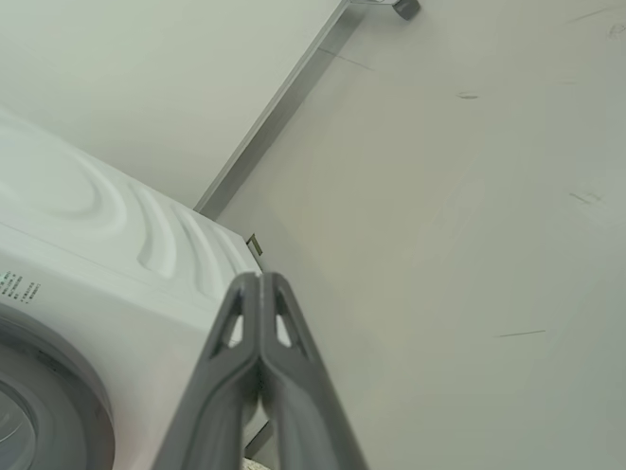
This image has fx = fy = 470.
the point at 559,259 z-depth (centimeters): 49
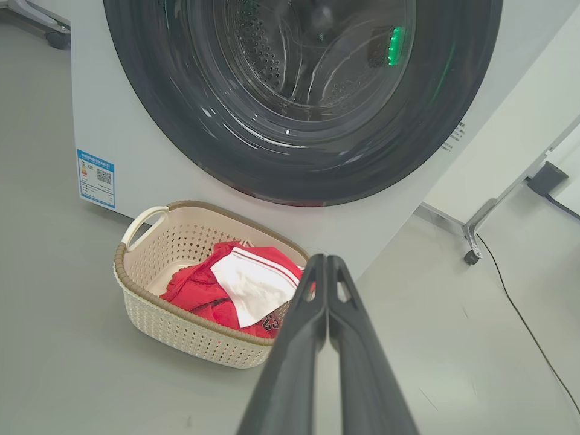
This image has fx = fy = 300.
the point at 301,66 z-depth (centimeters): 43
